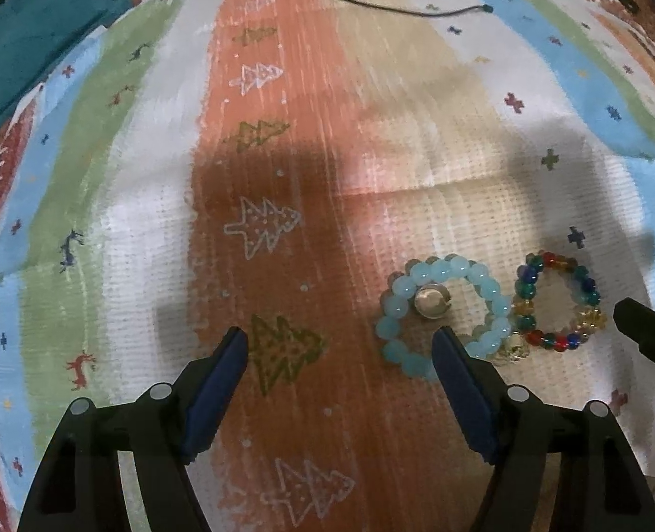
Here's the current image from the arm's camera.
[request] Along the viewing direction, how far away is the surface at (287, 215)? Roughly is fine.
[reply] 0.16 m
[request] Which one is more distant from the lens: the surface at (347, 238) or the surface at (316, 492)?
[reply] the surface at (347, 238)
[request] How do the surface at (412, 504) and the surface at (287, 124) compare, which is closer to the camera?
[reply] the surface at (412, 504)
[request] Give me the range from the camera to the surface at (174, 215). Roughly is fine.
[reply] 0.16 m
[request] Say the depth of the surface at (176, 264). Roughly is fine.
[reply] 0.15 m
